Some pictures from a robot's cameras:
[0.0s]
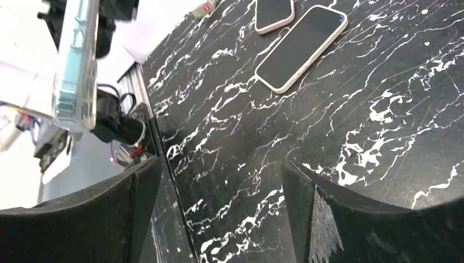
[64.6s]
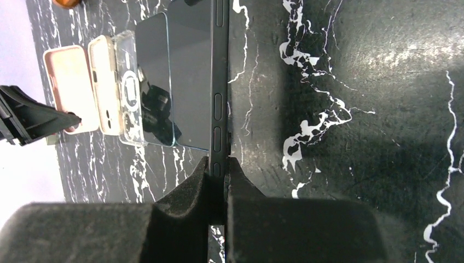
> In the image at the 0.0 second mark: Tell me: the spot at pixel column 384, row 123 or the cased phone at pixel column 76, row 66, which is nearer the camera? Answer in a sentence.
Of the spot at pixel column 384, row 123 and the cased phone at pixel column 76, row 66, nearest the camera position is the cased phone at pixel column 76, row 66.
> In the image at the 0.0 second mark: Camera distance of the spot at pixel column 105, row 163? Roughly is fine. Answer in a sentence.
The distance from the camera to the spot at pixel column 105, row 163 is 62 cm.
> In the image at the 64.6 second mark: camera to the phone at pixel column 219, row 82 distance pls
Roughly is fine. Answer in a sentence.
Along the camera's viewing axis, the phone at pixel column 219, row 82 is 10 cm out.
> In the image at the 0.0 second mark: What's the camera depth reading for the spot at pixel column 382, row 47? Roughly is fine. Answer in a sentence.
Along the camera's viewing axis, the spot at pixel column 382, row 47 is 31 cm out.
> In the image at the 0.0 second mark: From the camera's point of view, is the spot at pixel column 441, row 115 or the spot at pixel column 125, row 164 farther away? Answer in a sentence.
When the spot at pixel column 125, row 164 and the spot at pixel column 441, row 115 are compared by camera distance, the farther is the spot at pixel column 125, row 164.
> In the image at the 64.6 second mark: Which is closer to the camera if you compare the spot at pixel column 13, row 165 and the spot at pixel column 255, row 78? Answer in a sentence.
The spot at pixel column 13, row 165 and the spot at pixel column 255, row 78 differ in depth, and the closer of them is the spot at pixel column 255, row 78.
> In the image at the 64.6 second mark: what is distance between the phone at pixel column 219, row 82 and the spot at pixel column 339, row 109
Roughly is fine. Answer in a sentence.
As the crow flies, the phone at pixel column 219, row 82 to the spot at pixel column 339, row 109 is 9 cm.
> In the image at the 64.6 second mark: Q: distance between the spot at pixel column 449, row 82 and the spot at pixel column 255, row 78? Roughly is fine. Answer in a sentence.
The spot at pixel column 255, row 78 lies at a distance from the spot at pixel column 449, row 82 of about 12 cm.
